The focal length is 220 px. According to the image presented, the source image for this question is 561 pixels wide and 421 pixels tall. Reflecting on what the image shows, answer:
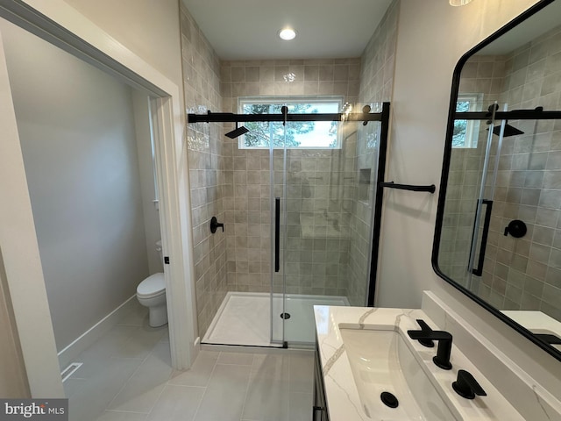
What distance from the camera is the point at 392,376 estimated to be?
97 centimetres

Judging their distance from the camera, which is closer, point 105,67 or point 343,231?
point 105,67

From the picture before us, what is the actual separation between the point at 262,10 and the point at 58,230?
237 cm

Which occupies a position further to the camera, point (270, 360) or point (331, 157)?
point (331, 157)

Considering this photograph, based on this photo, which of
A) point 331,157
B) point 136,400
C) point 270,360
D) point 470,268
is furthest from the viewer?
point 331,157

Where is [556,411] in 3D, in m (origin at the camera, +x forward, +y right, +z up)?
(0.54, 0.68, -0.50)

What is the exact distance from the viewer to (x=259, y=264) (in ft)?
9.45

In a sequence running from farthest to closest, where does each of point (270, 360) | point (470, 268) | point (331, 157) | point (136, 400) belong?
point (331, 157), point (270, 360), point (136, 400), point (470, 268)

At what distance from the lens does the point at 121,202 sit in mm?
2441

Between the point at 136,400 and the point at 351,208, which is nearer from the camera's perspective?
the point at 136,400

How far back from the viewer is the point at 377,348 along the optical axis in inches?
40.4

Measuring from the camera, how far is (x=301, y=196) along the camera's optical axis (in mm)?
2291

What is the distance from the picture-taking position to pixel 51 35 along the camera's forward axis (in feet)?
2.69

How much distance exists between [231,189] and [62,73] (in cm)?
174

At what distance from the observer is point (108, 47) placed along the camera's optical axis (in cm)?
98

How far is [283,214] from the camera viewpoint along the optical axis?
227cm

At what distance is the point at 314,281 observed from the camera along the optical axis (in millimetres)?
2463

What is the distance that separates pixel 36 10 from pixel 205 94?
1464mm

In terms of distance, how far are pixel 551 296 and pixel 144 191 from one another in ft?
10.8

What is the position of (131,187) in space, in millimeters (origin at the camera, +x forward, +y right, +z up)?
(2580, -1750, 272)

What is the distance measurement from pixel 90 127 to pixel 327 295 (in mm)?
2926

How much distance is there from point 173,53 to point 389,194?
6.11 ft

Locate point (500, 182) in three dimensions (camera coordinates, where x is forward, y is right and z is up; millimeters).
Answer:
(736, 737, 92)
